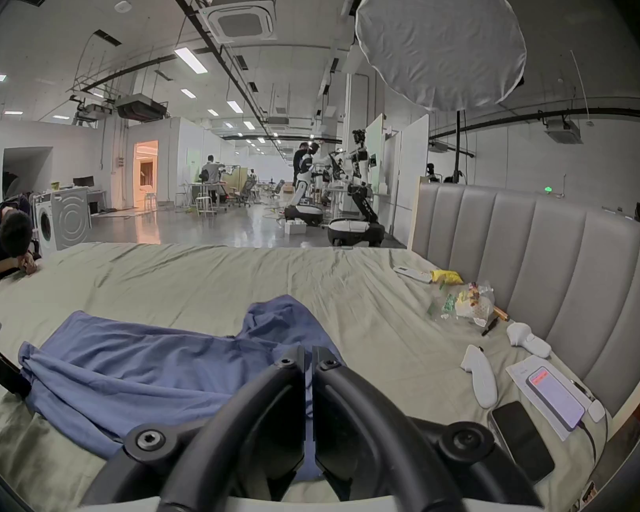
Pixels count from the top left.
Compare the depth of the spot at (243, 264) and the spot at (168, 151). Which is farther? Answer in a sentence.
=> Given the spot at (243, 264) and the spot at (168, 151), the farther one from the lens is the spot at (168, 151).
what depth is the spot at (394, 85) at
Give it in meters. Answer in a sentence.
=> From the lens, the spot at (394, 85) is about 0.93 m away.
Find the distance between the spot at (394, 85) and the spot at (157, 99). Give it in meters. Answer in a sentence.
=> The spot at (394, 85) and the spot at (157, 99) are 7.60 m apart.
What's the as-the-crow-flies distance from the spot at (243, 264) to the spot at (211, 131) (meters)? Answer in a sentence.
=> Taking depth into account, the spot at (243, 264) and the spot at (211, 131) are 7.88 m apart.
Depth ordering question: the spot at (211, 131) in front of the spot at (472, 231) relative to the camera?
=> no
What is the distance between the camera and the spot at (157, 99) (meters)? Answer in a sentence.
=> The distance from the camera to the spot at (157, 99) is 4.54 m.
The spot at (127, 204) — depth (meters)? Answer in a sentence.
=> The estimated depth of the spot at (127, 204) from the camera is 5.39 m.
